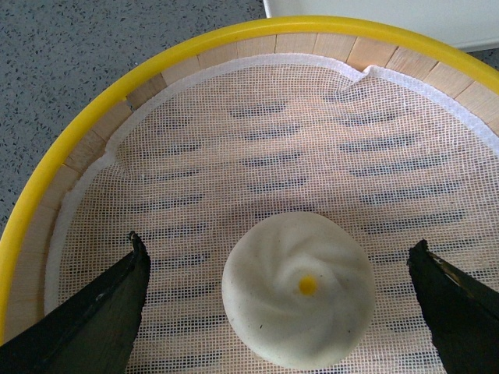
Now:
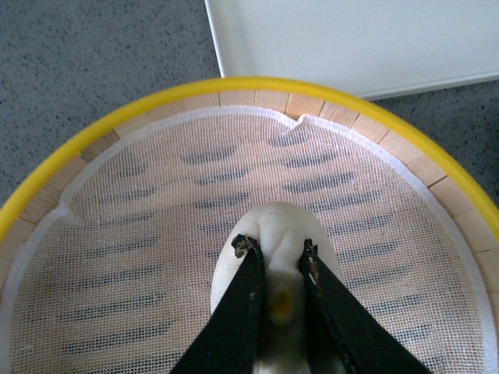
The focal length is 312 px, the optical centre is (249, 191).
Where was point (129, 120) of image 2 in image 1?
[180, 63]
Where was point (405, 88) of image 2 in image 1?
[477, 44]
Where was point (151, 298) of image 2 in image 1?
[198, 258]
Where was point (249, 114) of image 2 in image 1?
[308, 64]
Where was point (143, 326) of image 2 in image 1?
[189, 285]
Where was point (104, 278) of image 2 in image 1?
[148, 234]
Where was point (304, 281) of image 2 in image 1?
on the gripper
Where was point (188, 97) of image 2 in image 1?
[245, 39]
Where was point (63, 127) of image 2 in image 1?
[100, 79]
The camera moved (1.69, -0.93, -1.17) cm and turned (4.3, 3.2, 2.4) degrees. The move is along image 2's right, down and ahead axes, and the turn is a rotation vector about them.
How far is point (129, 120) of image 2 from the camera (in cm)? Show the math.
In image 1: (180, 63)
Lens distortion: small
Without the rotation = (180, 63) rotated by (-4.3, -3.2, -2.4) degrees = (159, 91)
Disparity in x = 159 - 129 = 30 px
Pixels from centre = 159 - 249 = -90 px
Depth = (focal length * move right - pixels from centre * move ahead) / disparity = (312 * 1.69 - (-90) * (-1.17)) / 30 = (527.28 - 105.3) / 30 = 421.98 / 30 = 14.1 cm
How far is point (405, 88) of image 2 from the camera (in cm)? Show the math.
In image 1: (477, 44)
Lens distortion: small
Without the rotation = (477, 44) rotated by (-4.3, -3.2, -2.4) degrees = (439, 68)
Disparity in x = 439 - 405 = 34 px
Pixels from centre = 439 - 249 = 190 px
Depth = (focal length * move right - pixels from centre * move ahead) / disparity = (312 * 1.69 - 190 * (-1.17)) / 34 = (527.28 - (-222.3)) / 34 = 749.58 / 34 = 22.0 cm
